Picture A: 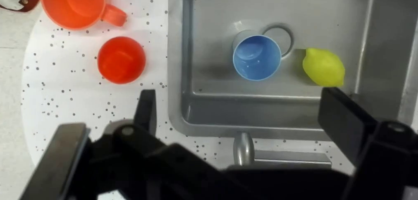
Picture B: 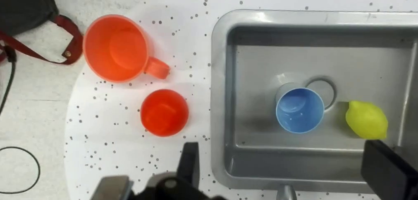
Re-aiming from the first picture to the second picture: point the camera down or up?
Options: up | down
up

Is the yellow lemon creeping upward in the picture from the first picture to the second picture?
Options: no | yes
no

